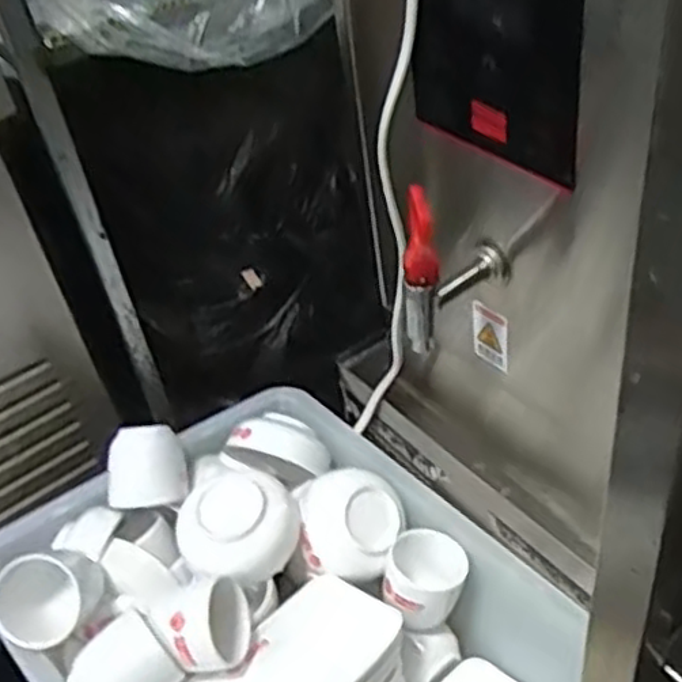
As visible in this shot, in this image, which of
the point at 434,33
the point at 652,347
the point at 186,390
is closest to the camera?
the point at 652,347

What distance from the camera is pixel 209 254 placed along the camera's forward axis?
0.938 m

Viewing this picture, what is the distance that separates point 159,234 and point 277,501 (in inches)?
12.24

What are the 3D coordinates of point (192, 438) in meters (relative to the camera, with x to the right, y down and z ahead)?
(-0.151, 0.100, 0.895)

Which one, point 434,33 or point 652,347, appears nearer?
point 652,347

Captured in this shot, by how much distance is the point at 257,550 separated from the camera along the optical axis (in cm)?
75.3

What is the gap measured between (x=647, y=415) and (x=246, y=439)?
60.5 cm

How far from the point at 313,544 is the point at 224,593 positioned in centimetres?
11.2

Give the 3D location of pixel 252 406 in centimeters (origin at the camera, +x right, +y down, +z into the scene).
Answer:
(-9.3, 7.0, 91.6)

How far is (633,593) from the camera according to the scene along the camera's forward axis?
361 millimetres

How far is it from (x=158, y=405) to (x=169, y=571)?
227 mm

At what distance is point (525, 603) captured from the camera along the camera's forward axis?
725 millimetres

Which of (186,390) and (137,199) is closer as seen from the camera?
(137,199)

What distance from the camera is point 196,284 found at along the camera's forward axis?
957 mm

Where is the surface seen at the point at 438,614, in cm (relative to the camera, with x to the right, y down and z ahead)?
(8.6, 24.3, 75.7)

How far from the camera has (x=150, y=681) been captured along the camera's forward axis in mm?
686

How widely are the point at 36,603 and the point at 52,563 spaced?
0.042 meters

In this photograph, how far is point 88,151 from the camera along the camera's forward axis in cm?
78.4

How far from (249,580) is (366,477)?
139 millimetres

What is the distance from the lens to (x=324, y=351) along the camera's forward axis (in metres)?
1.053

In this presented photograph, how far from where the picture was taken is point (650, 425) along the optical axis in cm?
30.3

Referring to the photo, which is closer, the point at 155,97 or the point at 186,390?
the point at 155,97

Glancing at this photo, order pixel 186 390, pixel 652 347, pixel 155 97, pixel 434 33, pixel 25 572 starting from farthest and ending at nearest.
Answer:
pixel 186 390
pixel 155 97
pixel 25 572
pixel 434 33
pixel 652 347
